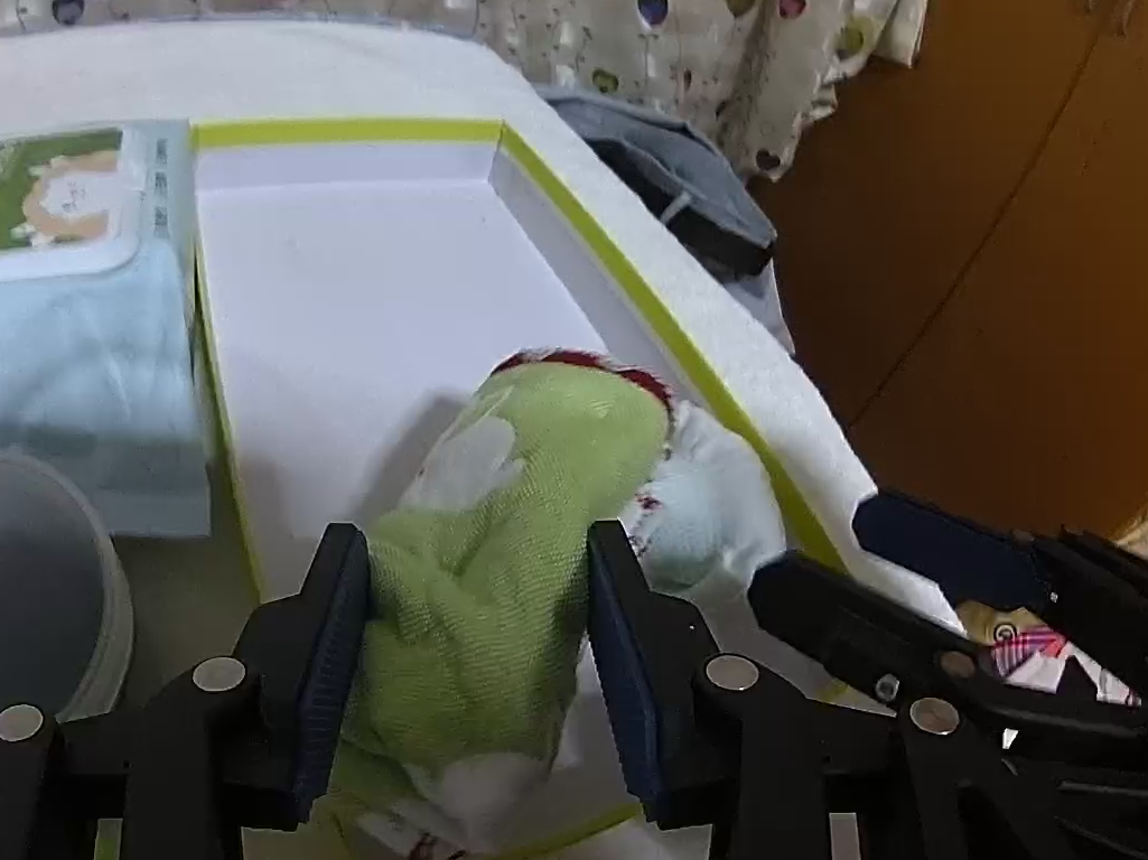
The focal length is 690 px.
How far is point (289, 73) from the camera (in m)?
0.392
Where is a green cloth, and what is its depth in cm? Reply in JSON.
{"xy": [476, 600], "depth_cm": 10.1}
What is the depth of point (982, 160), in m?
0.679
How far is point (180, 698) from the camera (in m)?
0.070
